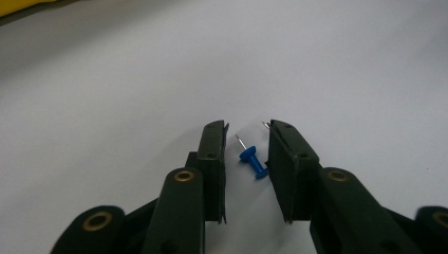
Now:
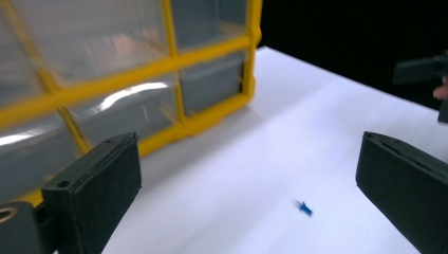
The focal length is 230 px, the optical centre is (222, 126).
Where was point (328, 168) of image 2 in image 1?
[349, 63]
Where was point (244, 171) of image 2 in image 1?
[173, 65]
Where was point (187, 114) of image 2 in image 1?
out of view
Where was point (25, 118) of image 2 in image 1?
out of view
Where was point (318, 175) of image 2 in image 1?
[327, 74]
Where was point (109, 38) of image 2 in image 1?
out of view
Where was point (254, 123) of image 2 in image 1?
out of view
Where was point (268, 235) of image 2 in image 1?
hidden
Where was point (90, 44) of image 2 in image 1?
out of view
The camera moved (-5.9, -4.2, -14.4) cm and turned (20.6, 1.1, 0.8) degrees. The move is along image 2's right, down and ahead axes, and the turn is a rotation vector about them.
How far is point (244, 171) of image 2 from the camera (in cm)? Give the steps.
Same point in image 1: (173, 65)
Lens distortion: small
Without the rotation = (173, 65) rotated by (-20.6, -1.1, -0.8) degrees = (170, 150)
Shift in x = 170 − 244 = -74 px
Pixels from centre = 170 − 222 = -52 px
Depth = (focal length × move right − pixels from centre × move ahead) / shift = (230 × (-5.9) − (-52) × (-14.4)) / (-74) = (-1357 − 748.8) / (-74) = -2105.8 / (-74) = 28.5 cm
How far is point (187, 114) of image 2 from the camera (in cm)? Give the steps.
Same point in image 1: out of view, so can't triangulate
Depth by eye ≈ 32.1 cm
